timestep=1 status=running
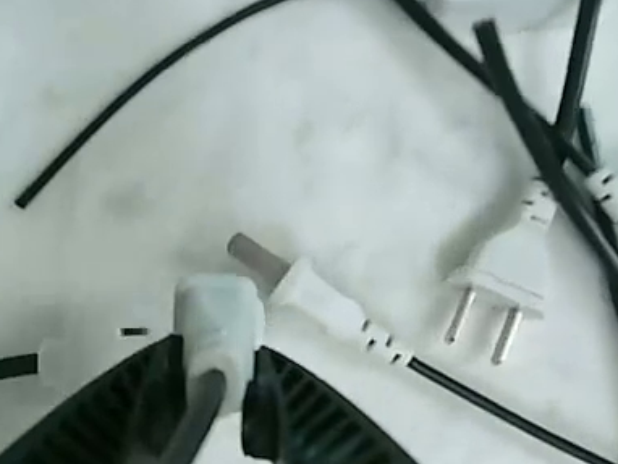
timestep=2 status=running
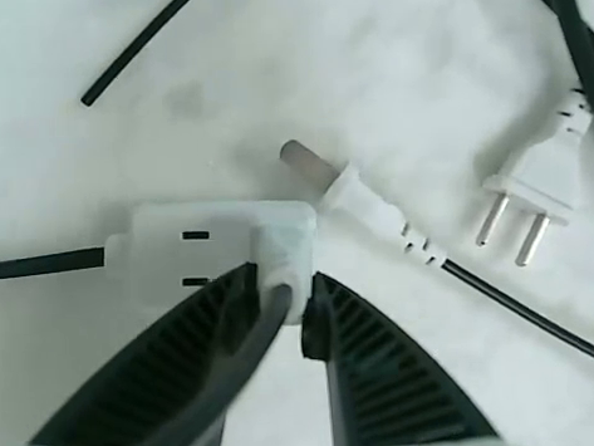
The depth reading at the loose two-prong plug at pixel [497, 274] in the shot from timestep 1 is 7.6 inches.
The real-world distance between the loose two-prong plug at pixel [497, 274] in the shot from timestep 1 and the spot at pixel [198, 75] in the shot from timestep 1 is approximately 3.9 inches.
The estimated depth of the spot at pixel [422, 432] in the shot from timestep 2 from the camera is 3.3 inches.
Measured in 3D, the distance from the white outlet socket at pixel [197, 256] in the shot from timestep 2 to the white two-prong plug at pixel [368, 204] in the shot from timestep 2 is 1.9 inches.
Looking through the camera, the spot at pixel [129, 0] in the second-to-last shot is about 8.5 inches away.
